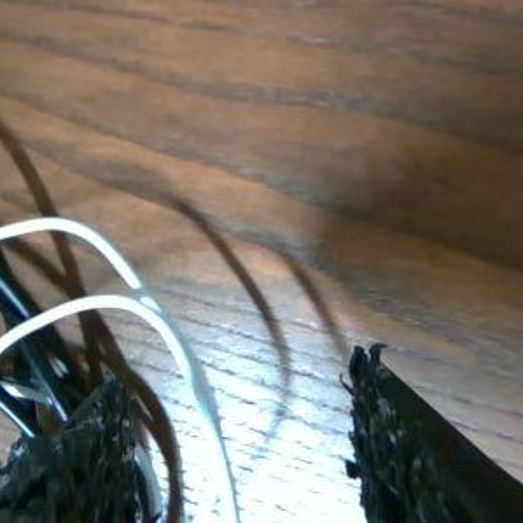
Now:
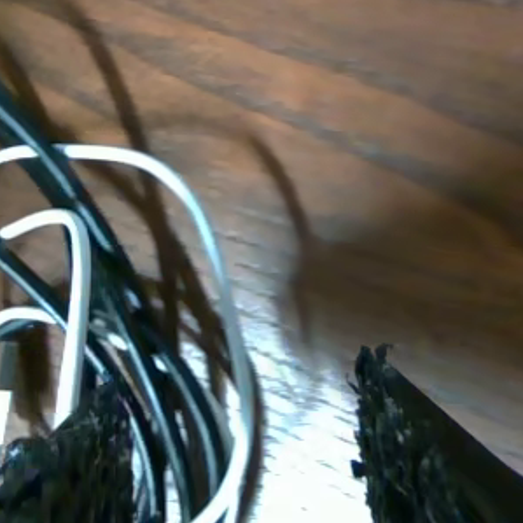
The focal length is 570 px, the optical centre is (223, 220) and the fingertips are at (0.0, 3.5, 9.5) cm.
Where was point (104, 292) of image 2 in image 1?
[32, 363]
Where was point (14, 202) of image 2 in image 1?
out of view
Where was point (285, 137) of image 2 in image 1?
[172, 222]
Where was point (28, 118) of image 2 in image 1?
out of view
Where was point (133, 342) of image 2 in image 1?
[61, 404]
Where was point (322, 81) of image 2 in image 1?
[197, 173]
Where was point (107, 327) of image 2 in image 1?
[40, 393]
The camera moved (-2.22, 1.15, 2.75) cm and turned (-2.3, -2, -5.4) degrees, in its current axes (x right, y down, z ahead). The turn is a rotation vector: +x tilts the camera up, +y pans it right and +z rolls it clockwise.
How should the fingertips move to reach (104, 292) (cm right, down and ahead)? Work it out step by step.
Match in image 1: (32, 363)
Lens distortion: small
Corrected for the turn = (32, 363) rotated by (2.3, 2, 5.4) degrees = (44, 320)
Disparity in x = 44 - 104 = -60 px
Pixels from centre = 44 - 223 = -179 px
Depth = (focal length * move right - pixels from centre * move ahead) / disparity = (570 * (-2.22) - (-179) * 2.75) / (-60) = (-1265.4 - (-492.25)) / (-60) = -773.15 / (-60) = 12.9 cm
Right of the camera = (x - centre x) * depth / focal length = (104 - 223) * 12.9 / 570 = -2.7 cm
Down from the camera = (y - centre y) * depth / focal length = (292 - 220) * 12.9 / 570 = 1.6 cm
From the fingertips = (right, down, depth) - fingertips = (-2.7, 1.6, 12.9) - (0.0, 3.5, 9.5) = (-2.7, -1.9, 3.4) cm
Would closing now pinch that exact spot? no
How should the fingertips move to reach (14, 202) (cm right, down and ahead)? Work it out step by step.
Match in image 1: out of view, so can't triangulate
Depth by eye ≈ 15.9 cm
Right of the camera = (x - centre x) * depth / focal length = (14 - 223) * 15.9 / 570 = -5.8 cm
Down from the camera = (y - centre y) * depth / focal length = (202 - 220) * 15.9 / 570 = -0.5 cm
From the fingertips = (right, down, depth) - fingertips = (-5.8, -0.5, 15.9) - (0.0, 3.5, 9.5) = (-5.8, -4.0, 6.4) cm
Would closing now pinch that exact spot? no
